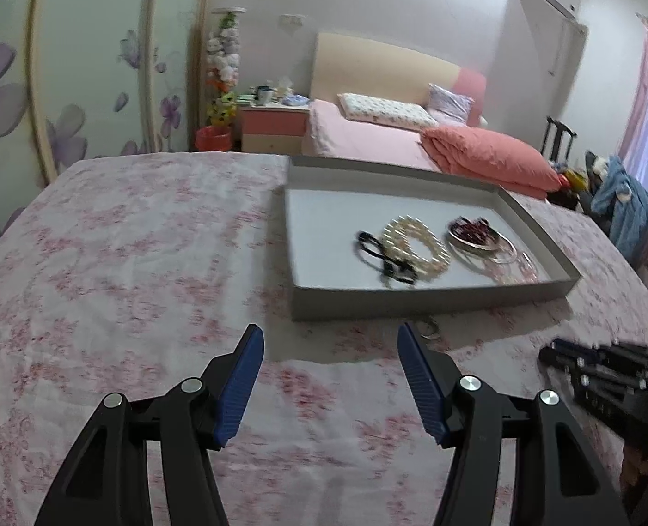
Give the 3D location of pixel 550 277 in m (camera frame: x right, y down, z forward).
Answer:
(0.284, 0.020, 0.274)

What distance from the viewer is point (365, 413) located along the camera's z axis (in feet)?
0.495

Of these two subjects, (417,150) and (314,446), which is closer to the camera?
(314,446)

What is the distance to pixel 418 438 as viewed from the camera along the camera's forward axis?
0.460 ft

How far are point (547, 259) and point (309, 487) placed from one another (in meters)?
0.362

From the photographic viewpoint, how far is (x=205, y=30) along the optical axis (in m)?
1.380

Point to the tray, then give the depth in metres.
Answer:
(424, 299), 0.193 metres

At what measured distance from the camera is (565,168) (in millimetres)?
1724

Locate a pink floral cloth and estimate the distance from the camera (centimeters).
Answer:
(124, 257), 20.9 centimeters

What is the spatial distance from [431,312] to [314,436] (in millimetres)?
128

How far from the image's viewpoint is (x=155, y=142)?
4.091 feet

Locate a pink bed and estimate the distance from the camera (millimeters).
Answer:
(378, 142), 1429 millimeters

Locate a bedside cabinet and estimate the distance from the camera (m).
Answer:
(272, 128), 1.775 m

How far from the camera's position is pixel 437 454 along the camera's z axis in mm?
132

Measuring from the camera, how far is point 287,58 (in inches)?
67.40

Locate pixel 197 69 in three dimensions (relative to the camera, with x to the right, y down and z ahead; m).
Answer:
(-0.947, -1.415, 1.589)

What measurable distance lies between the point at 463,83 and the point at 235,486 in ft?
8.741

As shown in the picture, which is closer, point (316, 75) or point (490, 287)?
point (490, 287)

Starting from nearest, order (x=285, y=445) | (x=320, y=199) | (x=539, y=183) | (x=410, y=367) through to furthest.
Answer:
(x=410, y=367), (x=285, y=445), (x=320, y=199), (x=539, y=183)

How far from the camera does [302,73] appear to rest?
1803 millimetres

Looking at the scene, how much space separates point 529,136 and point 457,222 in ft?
10.104
